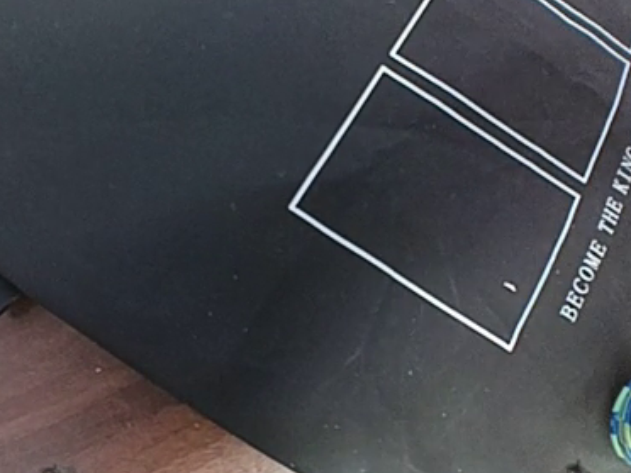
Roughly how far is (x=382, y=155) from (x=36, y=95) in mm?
129

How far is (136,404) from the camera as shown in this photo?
0.184 metres

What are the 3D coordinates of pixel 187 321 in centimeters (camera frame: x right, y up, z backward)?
(-4.1, -2.8, -18.0)

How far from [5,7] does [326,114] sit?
0.447ft

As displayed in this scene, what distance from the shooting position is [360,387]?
18.5cm

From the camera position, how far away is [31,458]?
17.6 cm

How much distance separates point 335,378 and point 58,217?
107 millimetres

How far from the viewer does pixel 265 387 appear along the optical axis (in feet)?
0.589

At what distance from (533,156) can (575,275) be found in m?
0.050

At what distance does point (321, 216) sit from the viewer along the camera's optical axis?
19.6cm

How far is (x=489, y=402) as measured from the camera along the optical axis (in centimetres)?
19.2

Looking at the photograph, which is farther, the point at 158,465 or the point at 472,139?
the point at 472,139

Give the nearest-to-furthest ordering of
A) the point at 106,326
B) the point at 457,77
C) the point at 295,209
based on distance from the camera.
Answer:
the point at 106,326, the point at 295,209, the point at 457,77

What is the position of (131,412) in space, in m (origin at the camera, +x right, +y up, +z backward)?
(-0.063, -0.061, -0.184)

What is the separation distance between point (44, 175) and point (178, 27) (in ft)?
0.245

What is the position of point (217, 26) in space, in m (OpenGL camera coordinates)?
(-0.037, 0.080, -0.205)

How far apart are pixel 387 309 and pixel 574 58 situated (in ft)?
0.461

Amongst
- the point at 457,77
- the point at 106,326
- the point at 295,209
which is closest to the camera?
the point at 106,326

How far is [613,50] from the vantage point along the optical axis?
0.230 meters

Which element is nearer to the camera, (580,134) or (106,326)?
(106,326)

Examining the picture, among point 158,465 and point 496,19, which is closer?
point 158,465

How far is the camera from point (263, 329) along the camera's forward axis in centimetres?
18.4

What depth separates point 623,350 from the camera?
0.668ft
